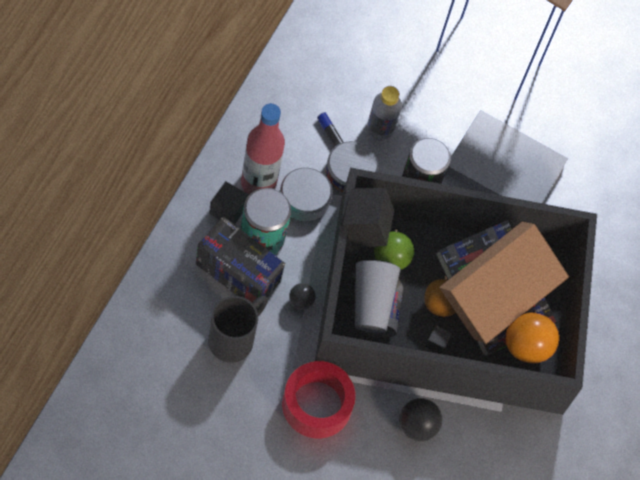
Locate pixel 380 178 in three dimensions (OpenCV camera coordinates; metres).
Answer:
(0.095, -0.097, 2.666)

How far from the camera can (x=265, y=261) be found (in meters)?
2.630

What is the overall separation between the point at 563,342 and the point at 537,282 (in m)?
0.157

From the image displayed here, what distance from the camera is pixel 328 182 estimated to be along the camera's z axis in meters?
2.749

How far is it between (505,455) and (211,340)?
0.489 meters

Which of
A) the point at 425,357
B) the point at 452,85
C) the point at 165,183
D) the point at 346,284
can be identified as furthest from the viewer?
the point at 165,183

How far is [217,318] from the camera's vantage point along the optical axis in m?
2.622

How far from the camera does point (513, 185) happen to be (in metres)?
2.794

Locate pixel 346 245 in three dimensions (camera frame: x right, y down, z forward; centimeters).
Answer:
(4.3, 0.9, 273.9)

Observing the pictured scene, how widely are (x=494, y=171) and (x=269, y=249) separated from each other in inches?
16.07

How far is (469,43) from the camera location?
9.641ft

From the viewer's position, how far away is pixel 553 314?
8.948 feet

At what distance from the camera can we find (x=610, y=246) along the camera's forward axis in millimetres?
2797

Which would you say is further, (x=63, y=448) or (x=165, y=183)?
(x=165, y=183)

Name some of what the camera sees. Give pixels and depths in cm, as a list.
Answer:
- can [267,218]: 262.5 cm
- box [504,282]: 257.5 cm

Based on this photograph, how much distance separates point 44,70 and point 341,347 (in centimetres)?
129.0

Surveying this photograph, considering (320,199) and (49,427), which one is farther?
(320,199)

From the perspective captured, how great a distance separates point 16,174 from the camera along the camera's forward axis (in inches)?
135.72
